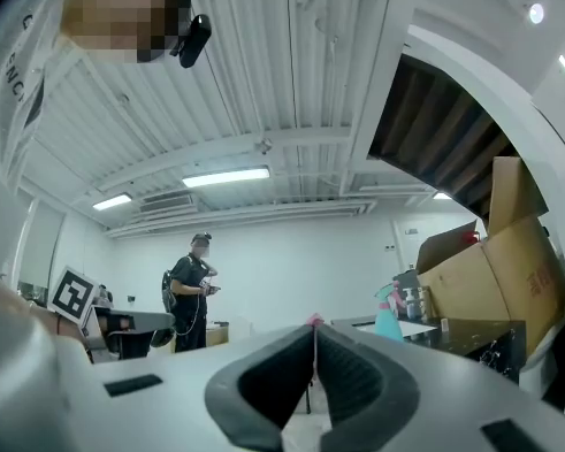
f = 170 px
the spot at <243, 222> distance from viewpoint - 3.3 m.
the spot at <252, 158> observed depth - 2.3 m.
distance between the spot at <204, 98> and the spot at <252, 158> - 1.0 m.
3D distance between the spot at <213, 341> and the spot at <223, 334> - 0.3 m.
